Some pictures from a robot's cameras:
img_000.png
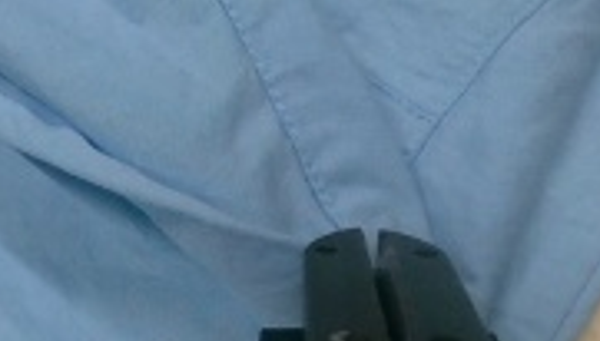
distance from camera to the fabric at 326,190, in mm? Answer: approx. 114 mm
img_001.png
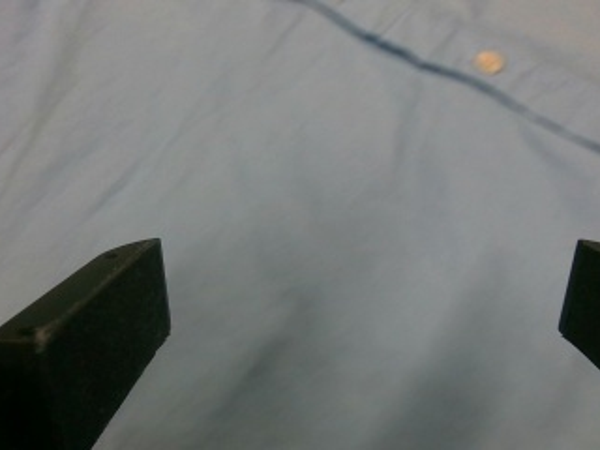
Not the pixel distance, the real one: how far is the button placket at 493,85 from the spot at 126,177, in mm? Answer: approx. 161 mm
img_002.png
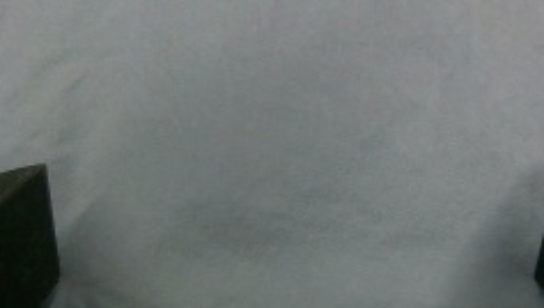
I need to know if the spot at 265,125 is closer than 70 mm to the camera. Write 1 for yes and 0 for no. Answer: 0
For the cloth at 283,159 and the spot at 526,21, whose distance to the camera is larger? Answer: the spot at 526,21
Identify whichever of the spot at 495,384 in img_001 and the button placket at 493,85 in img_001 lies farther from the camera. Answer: the button placket at 493,85 in img_001
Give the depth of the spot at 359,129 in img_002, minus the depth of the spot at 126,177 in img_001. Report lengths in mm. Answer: -36 mm
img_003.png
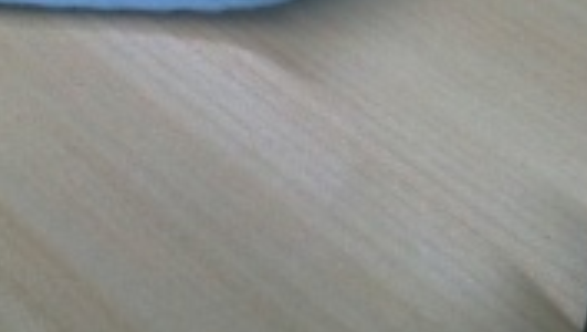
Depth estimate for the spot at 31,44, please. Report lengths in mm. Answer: approx. 107 mm
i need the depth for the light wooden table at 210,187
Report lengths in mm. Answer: approx. 101 mm
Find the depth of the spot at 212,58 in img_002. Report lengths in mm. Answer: approx. 129 mm
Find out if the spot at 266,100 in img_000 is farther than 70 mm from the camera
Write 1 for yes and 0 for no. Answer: 1
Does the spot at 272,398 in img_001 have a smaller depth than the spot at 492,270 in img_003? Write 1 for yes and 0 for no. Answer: 0
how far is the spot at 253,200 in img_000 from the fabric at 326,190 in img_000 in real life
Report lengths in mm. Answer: approx. 12 mm
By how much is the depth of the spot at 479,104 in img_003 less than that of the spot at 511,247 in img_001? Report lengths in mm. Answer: 29 mm
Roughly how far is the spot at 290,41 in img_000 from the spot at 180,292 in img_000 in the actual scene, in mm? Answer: approx. 54 mm
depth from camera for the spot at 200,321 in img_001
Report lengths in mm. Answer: approx. 137 mm
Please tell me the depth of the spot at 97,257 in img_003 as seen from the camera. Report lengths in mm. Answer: approx. 94 mm
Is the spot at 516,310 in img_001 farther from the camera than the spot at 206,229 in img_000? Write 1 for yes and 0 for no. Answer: 1
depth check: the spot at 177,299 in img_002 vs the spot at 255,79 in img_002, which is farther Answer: the spot at 255,79 in img_002
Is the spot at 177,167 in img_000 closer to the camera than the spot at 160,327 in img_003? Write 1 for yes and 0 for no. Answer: 0
